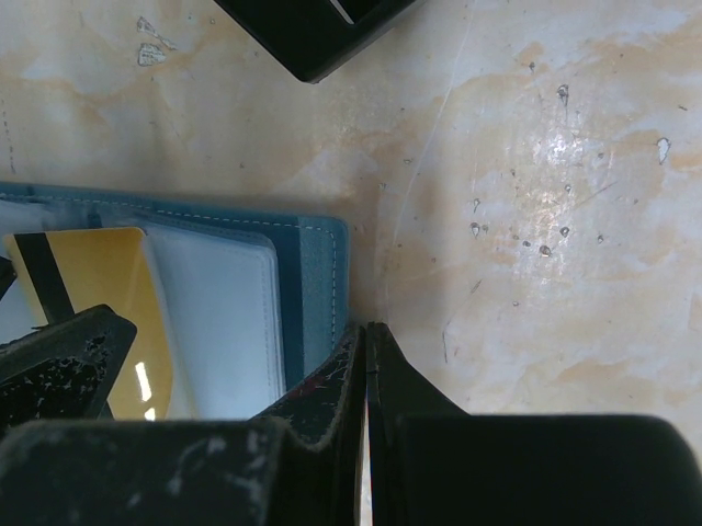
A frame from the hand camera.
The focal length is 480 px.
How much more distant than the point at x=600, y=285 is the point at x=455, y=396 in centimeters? 2.2
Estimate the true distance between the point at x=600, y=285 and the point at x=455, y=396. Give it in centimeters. 5.8
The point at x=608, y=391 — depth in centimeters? 14.5
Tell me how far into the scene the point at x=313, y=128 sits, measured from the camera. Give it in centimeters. 13.2
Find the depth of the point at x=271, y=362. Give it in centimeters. 14.0
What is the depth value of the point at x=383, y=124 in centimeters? 12.8
